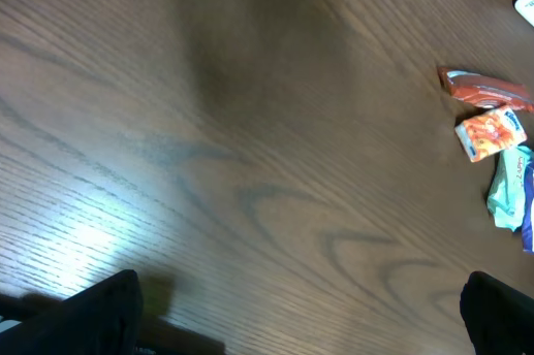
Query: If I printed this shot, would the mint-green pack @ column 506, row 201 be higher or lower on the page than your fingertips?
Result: higher
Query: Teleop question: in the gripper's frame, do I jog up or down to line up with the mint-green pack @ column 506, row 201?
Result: down
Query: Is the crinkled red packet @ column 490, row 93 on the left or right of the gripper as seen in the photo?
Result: right
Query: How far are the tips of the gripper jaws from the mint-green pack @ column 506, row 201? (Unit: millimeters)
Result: 448
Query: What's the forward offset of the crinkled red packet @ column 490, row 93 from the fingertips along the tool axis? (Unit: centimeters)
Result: 34.9
